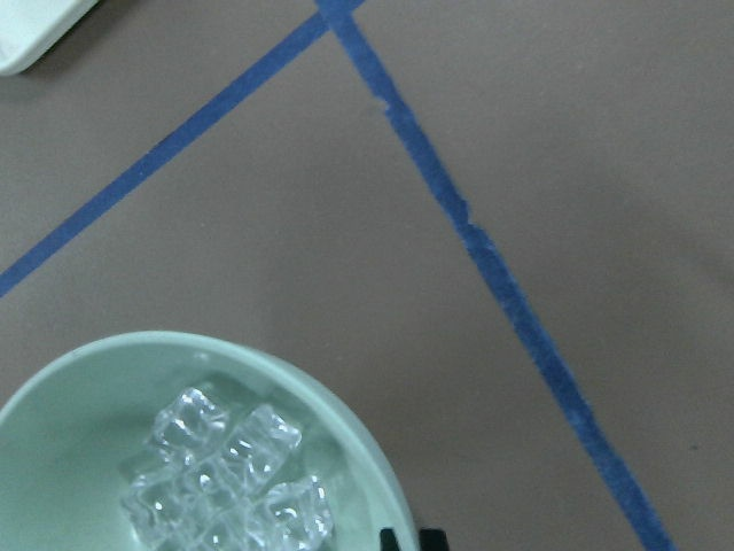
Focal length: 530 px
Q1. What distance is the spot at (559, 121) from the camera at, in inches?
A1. 8.2 inches

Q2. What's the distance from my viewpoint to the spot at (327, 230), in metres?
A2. 0.241 metres

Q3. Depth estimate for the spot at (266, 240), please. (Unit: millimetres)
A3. 251 millimetres

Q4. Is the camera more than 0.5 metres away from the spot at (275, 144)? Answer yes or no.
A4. No

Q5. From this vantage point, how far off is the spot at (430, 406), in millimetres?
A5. 230 millimetres

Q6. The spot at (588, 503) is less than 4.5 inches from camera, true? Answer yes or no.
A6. No

